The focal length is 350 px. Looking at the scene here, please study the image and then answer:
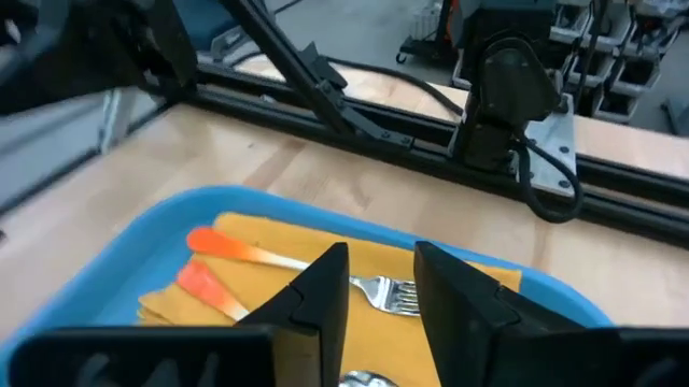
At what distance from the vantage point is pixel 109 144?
36.3 centimetres

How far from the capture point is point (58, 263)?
0.864 feet

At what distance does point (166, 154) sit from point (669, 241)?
467 mm

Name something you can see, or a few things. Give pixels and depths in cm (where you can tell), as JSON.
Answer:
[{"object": "orange napkin", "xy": [322, 249]}, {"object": "fork", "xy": [390, 292], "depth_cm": 23.5}]

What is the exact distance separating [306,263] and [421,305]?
16.3 centimetres

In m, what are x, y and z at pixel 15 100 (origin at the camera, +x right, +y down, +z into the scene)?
(-0.161, -0.046, 0.168)

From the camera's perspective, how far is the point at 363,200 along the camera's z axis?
12.43 inches

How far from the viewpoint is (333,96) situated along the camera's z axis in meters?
0.34

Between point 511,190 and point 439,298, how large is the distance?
26.7 cm

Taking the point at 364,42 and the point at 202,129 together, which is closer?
the point at 202,129

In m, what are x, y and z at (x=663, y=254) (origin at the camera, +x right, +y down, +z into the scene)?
(0.257, 0.048, 0.278)

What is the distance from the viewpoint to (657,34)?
1.45 meters

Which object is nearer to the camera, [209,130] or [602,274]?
[602,274]

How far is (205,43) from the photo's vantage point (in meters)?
1.54

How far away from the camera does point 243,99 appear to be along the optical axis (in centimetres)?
40.1

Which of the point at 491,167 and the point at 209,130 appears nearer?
the point at 491,167

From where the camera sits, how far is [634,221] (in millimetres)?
287

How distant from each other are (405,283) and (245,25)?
26.0cm
